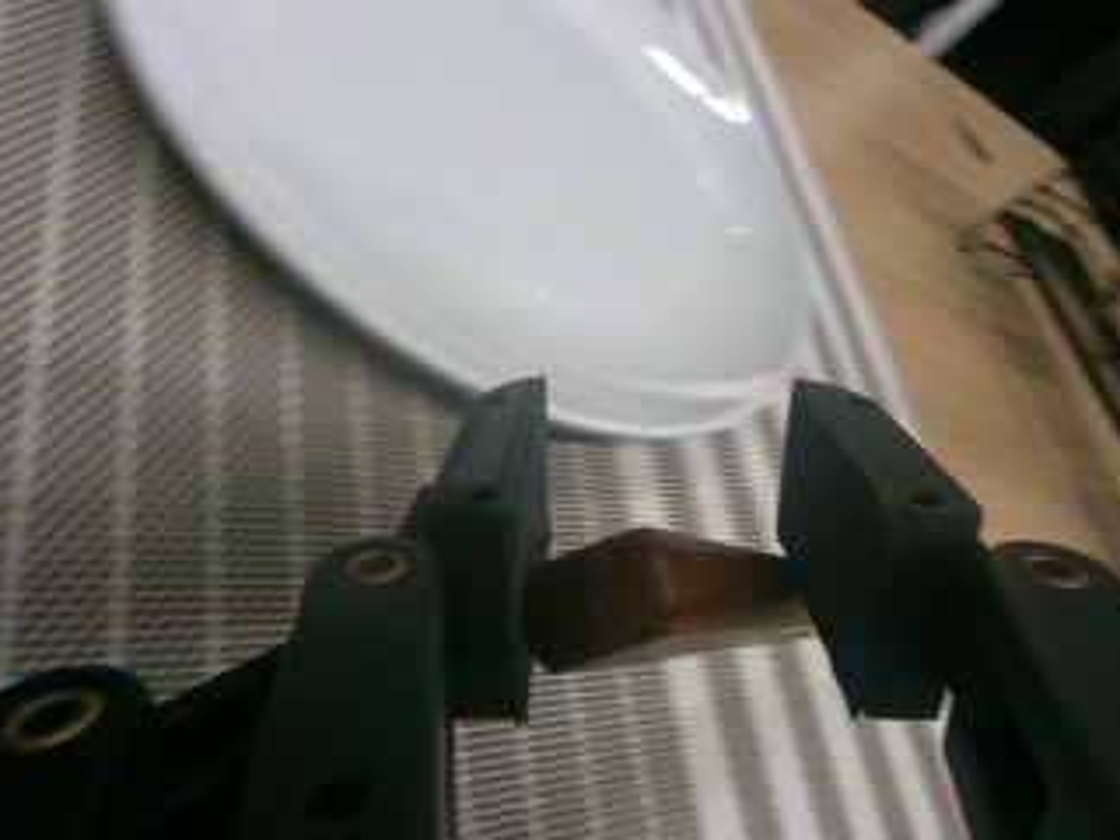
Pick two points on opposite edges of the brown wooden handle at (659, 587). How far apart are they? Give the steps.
Real size ≈ 1.2 cm
Edges: (648, 530), (670, 640)
Size in pixels = √((670 - 648)² + (640 - 530)²) = 112 px
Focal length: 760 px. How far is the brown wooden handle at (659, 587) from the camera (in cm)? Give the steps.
Depth = focal length × real size / size in pixels = 760 × 1.2 / 112 = 8.1 cm
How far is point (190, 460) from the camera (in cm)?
12.5
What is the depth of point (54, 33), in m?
0.145
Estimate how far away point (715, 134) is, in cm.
26.7
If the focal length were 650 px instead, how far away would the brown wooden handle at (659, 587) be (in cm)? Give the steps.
Depth = focal length × real size / size in pixels = 650 × 1.2 / 112 = 7.0 cm
